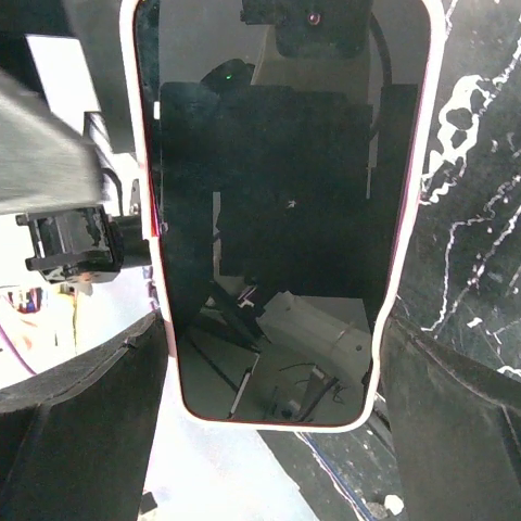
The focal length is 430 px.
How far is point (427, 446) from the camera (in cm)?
10.0
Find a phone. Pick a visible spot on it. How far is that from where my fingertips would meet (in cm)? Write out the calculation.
Where the fingertips would meet: pixel (275, 321), depth ≈ 14.9 cm
Phone: pixel (282, 113), depth ≈ 10.2 cm
Forward = object depth − fingertip depth = 10.2 − 14.9 = -4.7 cm
Right of the fingertips ≈ 0.2 cm
Down from the fingertips ≈ -5.6 cm
Straight-line distance = √(forward² + right² + down²) = √((-4.7)² + 0.2² + (-5.6)²) = 7.3 cm
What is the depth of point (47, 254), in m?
0.409
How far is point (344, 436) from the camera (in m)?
0.334
